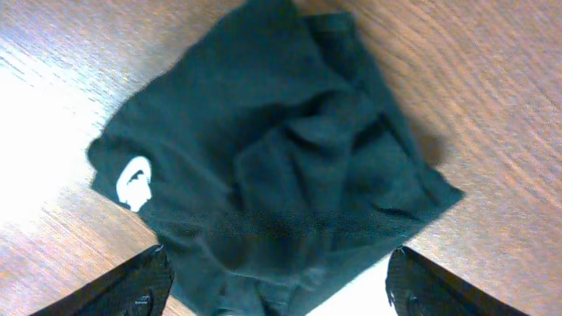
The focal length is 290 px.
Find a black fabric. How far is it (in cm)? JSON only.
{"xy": [295, 185], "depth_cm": 14.3}
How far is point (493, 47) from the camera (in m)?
0.172
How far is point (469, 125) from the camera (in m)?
0.181
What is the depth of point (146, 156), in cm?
16.5
